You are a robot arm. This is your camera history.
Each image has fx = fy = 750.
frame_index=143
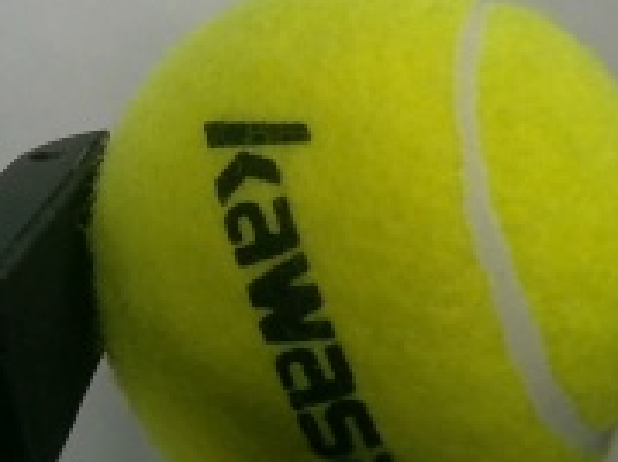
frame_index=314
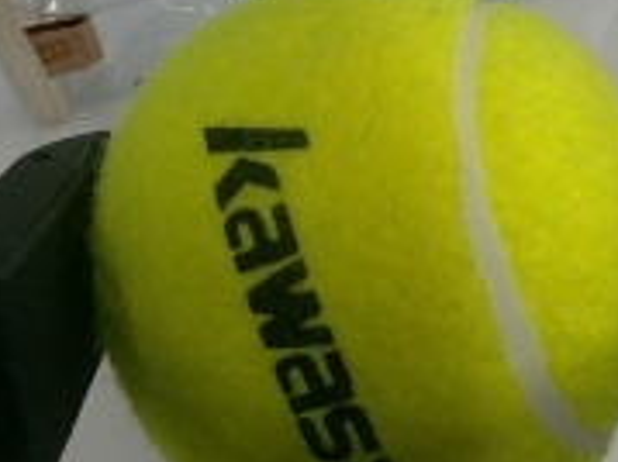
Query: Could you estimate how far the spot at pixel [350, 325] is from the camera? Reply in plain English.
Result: In this image, the depth of the spot at pixel [350, 325] is roughly 7 centimeters.
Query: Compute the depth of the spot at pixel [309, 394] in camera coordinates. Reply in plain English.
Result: The depth of the spot at pixel [309, 394] is 7 centimeters.
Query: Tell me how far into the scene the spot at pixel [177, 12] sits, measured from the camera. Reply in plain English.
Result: Along the camera's viewing axis, the spot at pixel [177, 12] is 25 centimeters out.
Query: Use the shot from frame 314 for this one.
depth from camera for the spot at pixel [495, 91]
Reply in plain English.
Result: The distance between the lens and the spot at pixel [495, 91] is 7 centimeters.
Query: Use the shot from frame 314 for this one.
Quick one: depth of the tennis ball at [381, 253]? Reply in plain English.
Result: Relative to the camera, the tennis ball at [381, 253] sits at a depth of 7 centimeters.
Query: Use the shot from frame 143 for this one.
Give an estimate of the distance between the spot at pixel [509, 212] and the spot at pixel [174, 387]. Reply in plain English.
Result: The vector from the spot at pixel [509, 212] to the spot at pixel [174, 387] has a length of 4 centimeters.
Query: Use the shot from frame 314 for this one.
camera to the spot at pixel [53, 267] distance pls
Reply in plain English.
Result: By my estimate, the spot at pixel [53, 267] is 8 centimeters from the camera.
